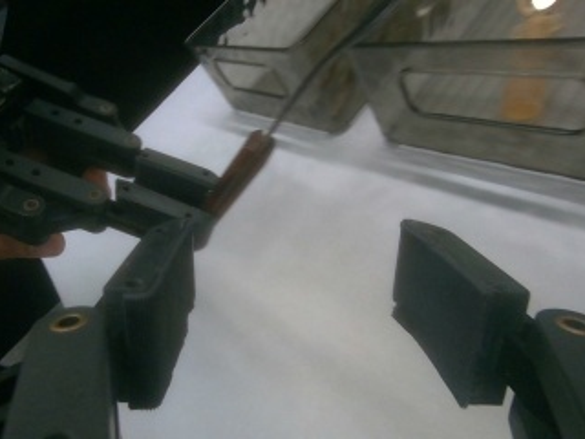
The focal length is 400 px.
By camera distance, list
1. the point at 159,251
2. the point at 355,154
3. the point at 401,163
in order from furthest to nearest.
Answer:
the point at 355,154
the point at 401,163
the point at 159,251

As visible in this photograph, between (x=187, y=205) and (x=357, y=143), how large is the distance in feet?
0.507

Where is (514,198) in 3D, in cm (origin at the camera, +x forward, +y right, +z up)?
(20.4, 10.9, 1.0)

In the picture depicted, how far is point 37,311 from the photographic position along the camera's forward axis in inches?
52.82

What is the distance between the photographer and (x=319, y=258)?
0.775 ft

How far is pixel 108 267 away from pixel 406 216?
0.248 m

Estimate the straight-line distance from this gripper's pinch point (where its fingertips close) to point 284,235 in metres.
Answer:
0.149

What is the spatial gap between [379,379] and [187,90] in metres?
0.411

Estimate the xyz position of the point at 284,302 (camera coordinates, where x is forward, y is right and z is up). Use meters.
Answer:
(0.229, -0.005, -0.048)

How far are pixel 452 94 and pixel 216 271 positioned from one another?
6.91 inches

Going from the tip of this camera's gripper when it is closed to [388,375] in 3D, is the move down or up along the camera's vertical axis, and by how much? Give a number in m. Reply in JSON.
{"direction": "down", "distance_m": 0.063}

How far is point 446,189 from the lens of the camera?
0.225 m

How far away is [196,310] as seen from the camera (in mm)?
256

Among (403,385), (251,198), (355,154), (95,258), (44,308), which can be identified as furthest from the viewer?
(44,308)

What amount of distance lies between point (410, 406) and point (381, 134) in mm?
173

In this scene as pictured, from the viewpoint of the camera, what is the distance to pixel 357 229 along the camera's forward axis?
23.6 cm

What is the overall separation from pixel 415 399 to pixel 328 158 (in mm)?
168

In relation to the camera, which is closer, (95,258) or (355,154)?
(355,154)

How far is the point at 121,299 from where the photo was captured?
0.215 ft

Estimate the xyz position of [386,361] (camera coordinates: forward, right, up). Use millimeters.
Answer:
(184, 42, -64)

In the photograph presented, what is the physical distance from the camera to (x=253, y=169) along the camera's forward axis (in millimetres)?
150

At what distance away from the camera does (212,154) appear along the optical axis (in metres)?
0.362

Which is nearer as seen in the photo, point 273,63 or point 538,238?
point 538,238

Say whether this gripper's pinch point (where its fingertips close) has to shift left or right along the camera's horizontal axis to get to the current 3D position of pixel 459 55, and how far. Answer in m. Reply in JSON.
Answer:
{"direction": "right", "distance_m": 0.071}

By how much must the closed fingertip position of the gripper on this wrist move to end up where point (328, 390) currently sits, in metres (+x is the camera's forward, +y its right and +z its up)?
(0.075, 0.017, -0.073)

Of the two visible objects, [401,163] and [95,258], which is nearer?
[401,163]

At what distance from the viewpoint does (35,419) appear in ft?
0.156
